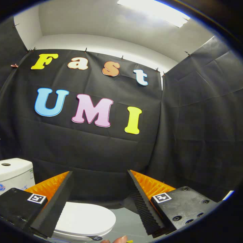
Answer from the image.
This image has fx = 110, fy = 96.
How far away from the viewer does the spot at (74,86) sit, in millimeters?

955 millimeters

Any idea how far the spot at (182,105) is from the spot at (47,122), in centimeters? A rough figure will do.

130 centimeters

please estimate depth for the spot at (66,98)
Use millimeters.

903 millimeters

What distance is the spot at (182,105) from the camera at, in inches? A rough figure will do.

40 inches

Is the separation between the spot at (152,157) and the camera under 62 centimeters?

No

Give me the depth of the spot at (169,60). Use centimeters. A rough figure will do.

173 centimeters

